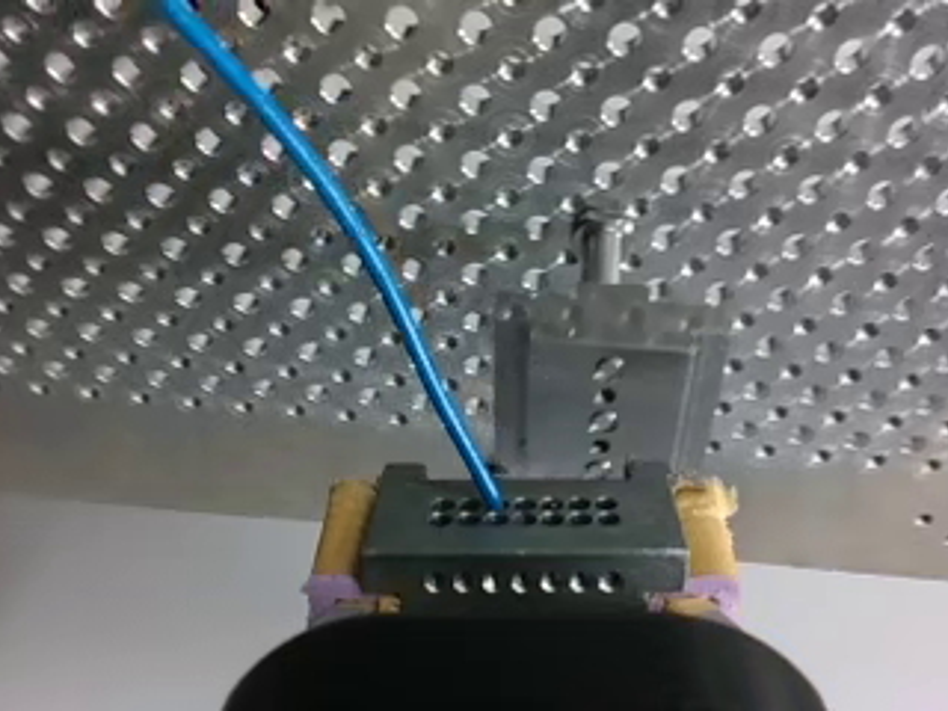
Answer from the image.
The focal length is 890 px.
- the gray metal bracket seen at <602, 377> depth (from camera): 17.1 centimetres
